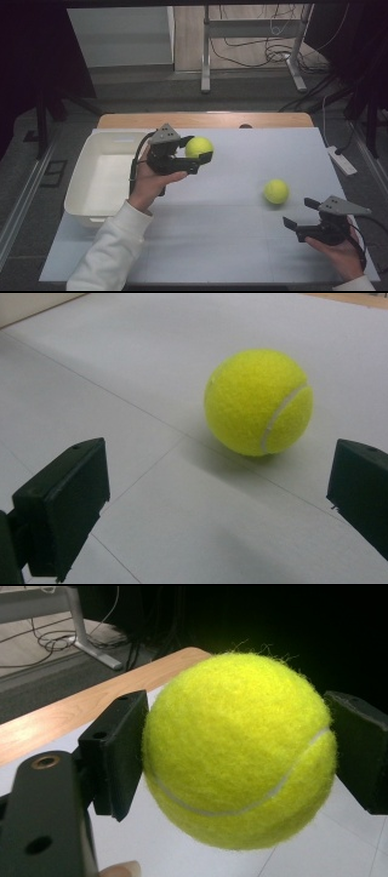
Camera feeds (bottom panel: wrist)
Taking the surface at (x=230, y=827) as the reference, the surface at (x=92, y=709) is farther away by 37.0 centimetres.
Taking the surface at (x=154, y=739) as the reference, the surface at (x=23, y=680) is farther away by 150.8 centimetres.
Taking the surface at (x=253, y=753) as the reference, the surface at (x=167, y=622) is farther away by 154.9 centimetres.
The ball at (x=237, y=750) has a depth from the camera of 7.6 centimetres.
